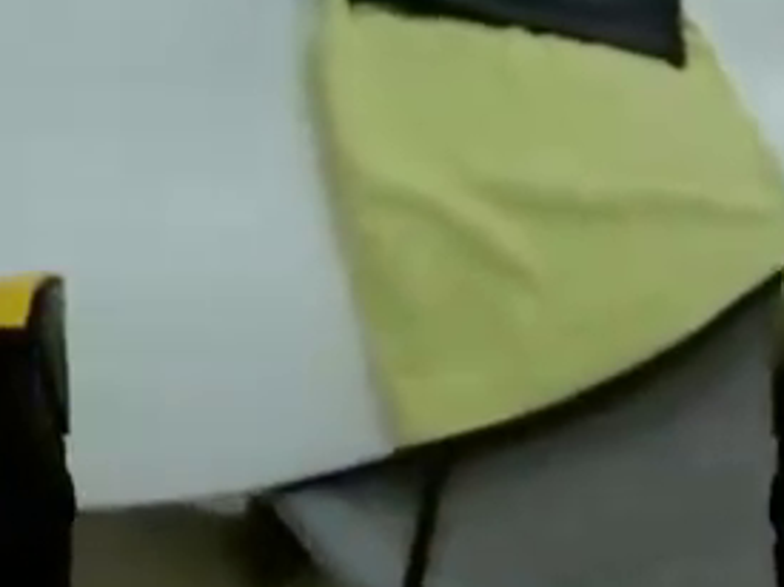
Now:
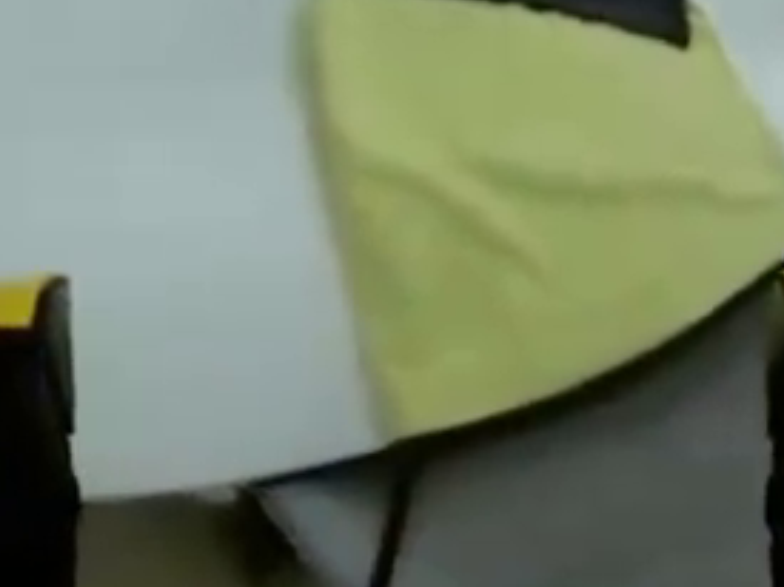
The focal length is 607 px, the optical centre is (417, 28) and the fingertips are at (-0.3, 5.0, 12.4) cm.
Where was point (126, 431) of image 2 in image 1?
[126, 440]
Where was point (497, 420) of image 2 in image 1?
[496, 430]
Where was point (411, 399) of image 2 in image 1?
[417, 410]
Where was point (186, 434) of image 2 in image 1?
[188, 445]
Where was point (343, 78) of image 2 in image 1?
[350, 105]
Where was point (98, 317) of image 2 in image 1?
[93, 325]
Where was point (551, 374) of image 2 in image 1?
[549, 385]
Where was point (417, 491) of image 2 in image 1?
[444, 494]
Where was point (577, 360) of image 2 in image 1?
[575, 371]
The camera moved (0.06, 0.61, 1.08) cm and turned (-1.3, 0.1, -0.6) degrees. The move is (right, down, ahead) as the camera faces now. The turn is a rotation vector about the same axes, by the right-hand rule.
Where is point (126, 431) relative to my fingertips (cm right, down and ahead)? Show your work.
Match in image 1: (126, 440)
Lens distortion: too large to triangulate
Depth: about 14.5 cm
Right of the camera: about -9.3 cm
Down from the camera: about 12.9 cm
From the fingertips = (right, down, depth) - fingertips = (-9.3, 12.9, 14.5) - (-0.3, 5.0, 12.4) = (-9.0, 7.9, 2.1) cm
If I closed now, would that point be between the fingertips? no
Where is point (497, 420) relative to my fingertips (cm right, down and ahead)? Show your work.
Match in image 1: (496, 430)
Lens distortion: too large to triangulate
Depth: about 21.0 cm
Right of the camera: about 3.3 cm
Down from the camera: about 16.1 cm
From the fingertips = (right, down, depth) - fingertips = (3.3, 16.1, 21.0) - (-0.3, 5.0, 12.4) = (3.6, 11.1, 8.6) cm
If I closed now, would that point be between the fingertips? no
